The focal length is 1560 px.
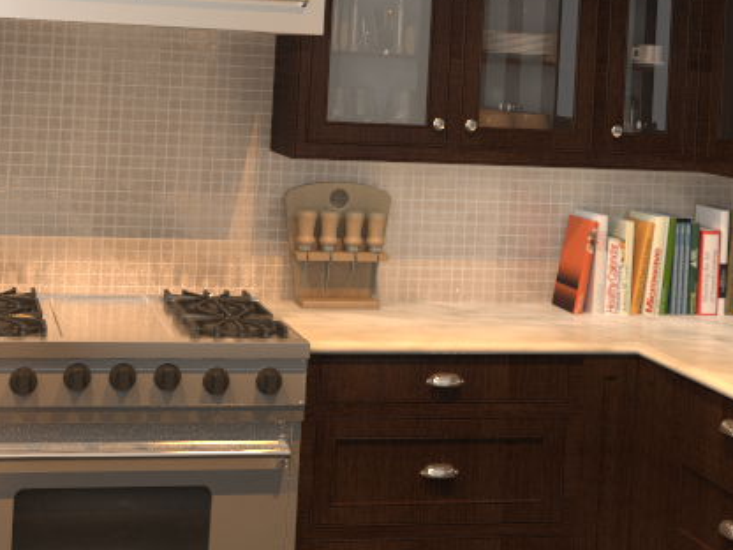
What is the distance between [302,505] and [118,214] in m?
0.98

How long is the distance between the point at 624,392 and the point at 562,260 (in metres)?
0.62

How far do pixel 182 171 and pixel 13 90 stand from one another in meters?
0.53

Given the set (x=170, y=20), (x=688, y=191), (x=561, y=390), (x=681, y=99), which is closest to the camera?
(x=170, y=20)

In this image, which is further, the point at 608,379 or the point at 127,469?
the point at 608,379

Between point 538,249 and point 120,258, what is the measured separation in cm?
125

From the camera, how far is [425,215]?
4618 millimetres

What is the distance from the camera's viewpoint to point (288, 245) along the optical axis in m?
4.52

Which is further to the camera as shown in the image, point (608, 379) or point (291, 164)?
point (291, 164)

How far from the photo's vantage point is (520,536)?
418cm

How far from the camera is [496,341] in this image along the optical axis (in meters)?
4.09

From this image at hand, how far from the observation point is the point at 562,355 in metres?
4.14

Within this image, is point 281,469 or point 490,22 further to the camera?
point 490,22

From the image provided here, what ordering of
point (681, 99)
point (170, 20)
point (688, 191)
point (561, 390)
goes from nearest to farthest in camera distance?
point (170, 20) < point (561, 390) < point (681, 99) < point (688, 191)

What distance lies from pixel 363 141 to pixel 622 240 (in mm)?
874

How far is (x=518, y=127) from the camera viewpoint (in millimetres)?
4343

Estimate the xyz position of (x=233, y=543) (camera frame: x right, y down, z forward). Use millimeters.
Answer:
(-328, 650, 3961)

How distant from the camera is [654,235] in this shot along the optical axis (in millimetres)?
4610

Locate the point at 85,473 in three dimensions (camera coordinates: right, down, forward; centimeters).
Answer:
(-68, 47, 384)

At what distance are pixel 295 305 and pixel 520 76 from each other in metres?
0.91

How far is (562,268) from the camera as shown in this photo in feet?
15.4

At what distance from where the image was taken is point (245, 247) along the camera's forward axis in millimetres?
4494

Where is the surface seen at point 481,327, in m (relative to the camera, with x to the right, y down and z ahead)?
(0.31, 0.13, 4.28)
